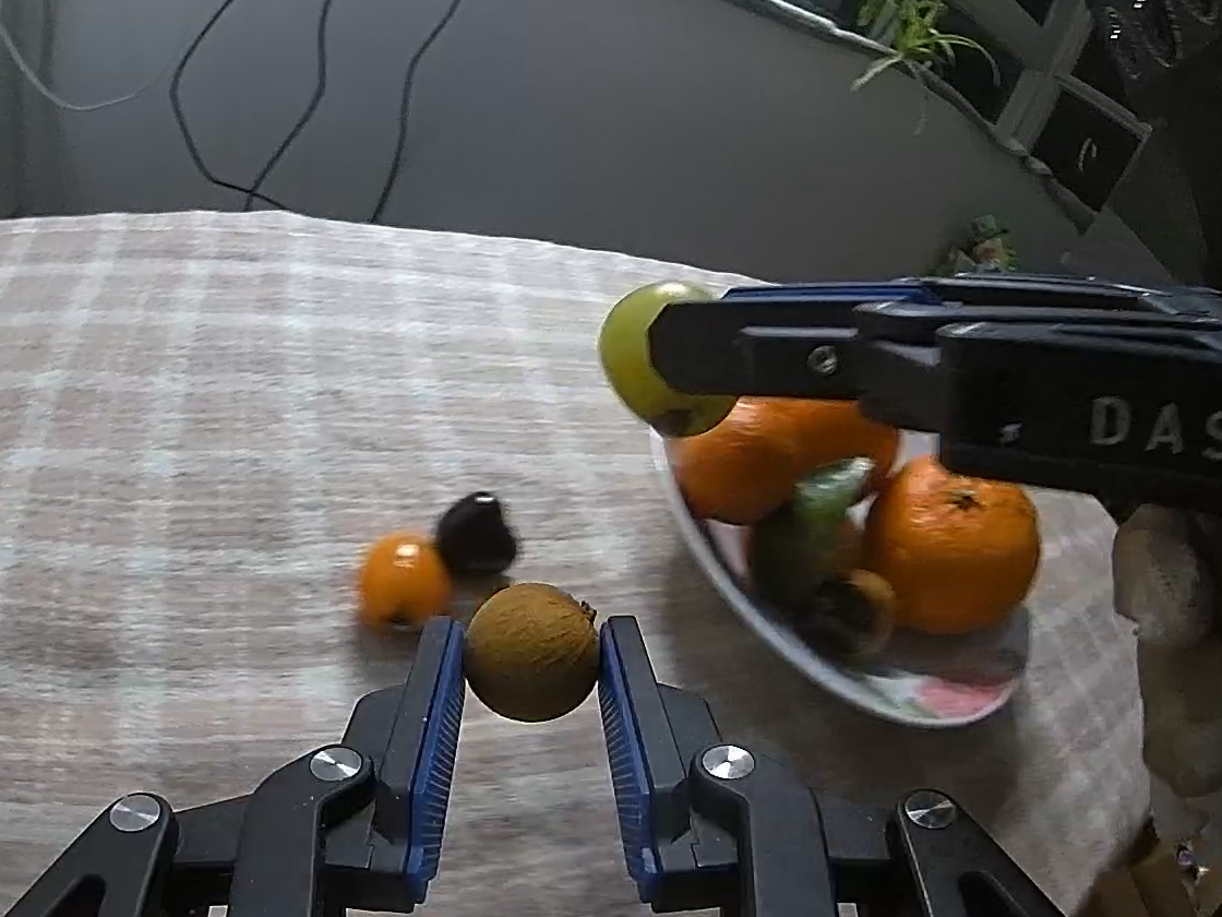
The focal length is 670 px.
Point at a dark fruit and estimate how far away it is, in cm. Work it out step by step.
Position in the image: (475, 538)
Edge pixels: (458, 501), (489, 574)
Span in pixels = sqrt((489 - 458)^2 + (574 - 501)^2) = 79 px
Actual span ≈ 2.3 cm
Depth = focal length * actual span / span in pixels = 670 * 2.3 / 79 = 19.5 cm
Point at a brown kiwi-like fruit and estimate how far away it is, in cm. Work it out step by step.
Position in the image: (529, 636)
Edge pixels: (531, 584), (531, 722)
Span in pixels = 722 - 584 = 138 px
Actual span ≈ 2.5 cm
Depth = focal length * actual span / span in pixels = 670 * 2.5 / 138 = 12.1 cm
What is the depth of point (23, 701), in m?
0.126
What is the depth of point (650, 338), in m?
0.128
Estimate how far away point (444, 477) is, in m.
0.226
